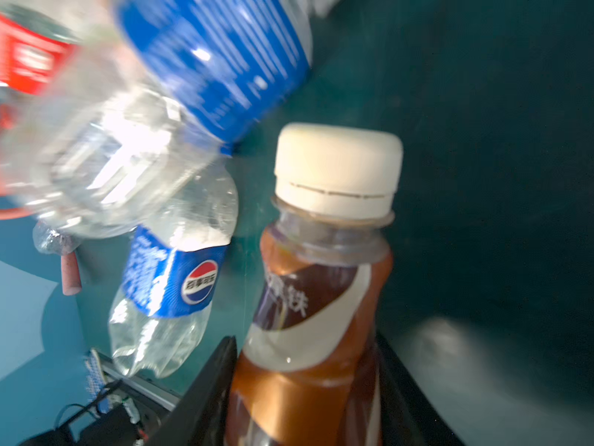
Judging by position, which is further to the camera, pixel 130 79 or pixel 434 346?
pixel 434 346

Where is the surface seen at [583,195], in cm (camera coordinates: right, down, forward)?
(9.2, -0.8, 8.1)

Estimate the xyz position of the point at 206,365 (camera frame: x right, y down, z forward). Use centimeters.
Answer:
(-2.9, 4.2, 8.2)

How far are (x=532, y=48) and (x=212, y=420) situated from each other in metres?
0.149

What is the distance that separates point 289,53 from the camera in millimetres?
87

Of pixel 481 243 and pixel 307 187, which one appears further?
pixel 481 243

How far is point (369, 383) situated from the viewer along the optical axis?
7.1 cm

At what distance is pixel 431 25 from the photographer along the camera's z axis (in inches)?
3.74

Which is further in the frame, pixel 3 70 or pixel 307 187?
pixel 3 70

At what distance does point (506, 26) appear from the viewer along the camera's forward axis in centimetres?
8.3

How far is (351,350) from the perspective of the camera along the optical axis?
68mm

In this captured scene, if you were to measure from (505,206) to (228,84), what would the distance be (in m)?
0.110

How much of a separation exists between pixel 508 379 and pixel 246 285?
149mm

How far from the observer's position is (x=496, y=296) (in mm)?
101

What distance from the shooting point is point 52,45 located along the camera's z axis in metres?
0.123

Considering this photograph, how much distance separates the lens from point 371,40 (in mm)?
109

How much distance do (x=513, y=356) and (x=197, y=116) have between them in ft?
0.483

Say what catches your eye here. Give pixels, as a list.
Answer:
- brown bottle [320,309]
